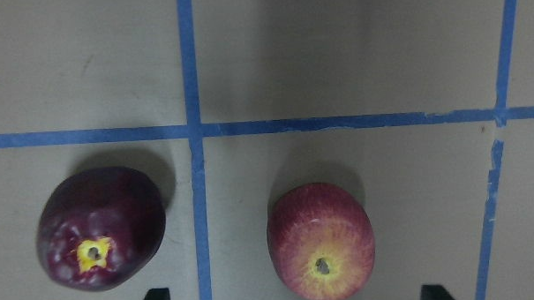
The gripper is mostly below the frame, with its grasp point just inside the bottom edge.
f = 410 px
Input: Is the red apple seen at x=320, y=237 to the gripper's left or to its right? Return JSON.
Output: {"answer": "right"}
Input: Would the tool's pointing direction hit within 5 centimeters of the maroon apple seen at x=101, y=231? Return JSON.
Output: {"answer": false}
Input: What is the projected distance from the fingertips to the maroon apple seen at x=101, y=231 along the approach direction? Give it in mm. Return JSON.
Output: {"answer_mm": 72}
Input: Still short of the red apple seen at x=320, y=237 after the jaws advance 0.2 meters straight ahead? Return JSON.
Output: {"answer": false}
